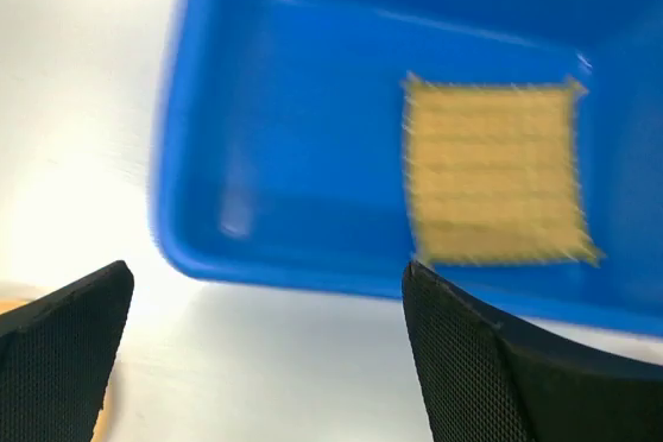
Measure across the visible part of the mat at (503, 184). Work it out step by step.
Actual size ≈ 21.1 cm
Endpoints: (503, 87), (503, 265)
Apparent size = 265 - 87 = 178 px
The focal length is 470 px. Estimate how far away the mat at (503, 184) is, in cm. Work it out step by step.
Depth = focal length * actual size / apparent size = 470 * 21.1 / 178 = 55.7 cm
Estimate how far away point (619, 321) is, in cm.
39.2
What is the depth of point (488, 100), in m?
0.549
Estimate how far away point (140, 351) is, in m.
0.482
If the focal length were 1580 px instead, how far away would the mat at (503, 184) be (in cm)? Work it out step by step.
Depth = focal length * actual size / apparent size = 1580 * 21.1 / 178 = 187.3 cm
